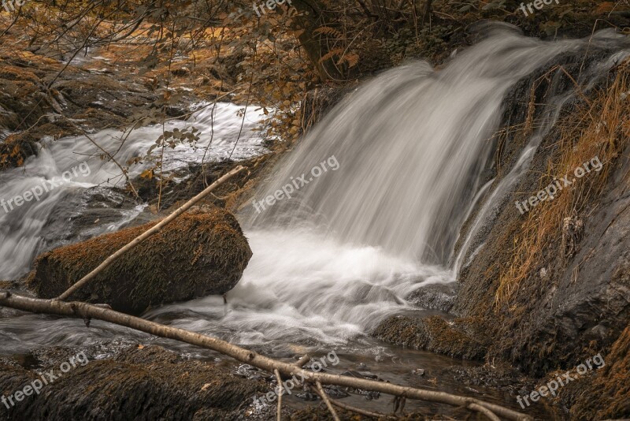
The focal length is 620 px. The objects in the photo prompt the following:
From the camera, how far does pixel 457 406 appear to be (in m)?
2.20

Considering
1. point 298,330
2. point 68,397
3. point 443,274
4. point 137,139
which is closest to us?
point 68,397

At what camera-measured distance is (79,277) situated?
5230 mm

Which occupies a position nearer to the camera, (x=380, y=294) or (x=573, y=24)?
(x=380, y=294)

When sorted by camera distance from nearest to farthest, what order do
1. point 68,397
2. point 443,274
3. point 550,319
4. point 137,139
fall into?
point 68,397 → point 550,319 → point 443,274 → point 137,139

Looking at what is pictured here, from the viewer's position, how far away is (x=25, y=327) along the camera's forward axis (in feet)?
14.9

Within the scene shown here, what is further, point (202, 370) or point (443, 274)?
point (443, 274)

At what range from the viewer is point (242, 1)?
6.96 m

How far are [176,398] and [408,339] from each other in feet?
6.20

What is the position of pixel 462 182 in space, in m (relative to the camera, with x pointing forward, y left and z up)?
(5.90, -1.41, 0.27)

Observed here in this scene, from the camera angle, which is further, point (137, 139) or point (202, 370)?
point (137, 139)

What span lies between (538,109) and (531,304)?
7.99 feet

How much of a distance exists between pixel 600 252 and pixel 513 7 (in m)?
5.93

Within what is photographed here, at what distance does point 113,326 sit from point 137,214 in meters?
3.65

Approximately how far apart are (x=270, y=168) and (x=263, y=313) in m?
3.75

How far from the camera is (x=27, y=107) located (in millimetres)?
10312

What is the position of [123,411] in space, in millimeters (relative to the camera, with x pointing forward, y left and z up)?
(2732, 848, -886)

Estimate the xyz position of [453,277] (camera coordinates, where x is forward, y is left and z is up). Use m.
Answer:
(5.20, -1.16, -0.57)

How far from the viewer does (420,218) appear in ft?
19.8

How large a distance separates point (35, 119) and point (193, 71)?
2732 mm

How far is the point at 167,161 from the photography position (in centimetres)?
932

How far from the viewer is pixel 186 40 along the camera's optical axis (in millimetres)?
15367

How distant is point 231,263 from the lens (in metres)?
5.34
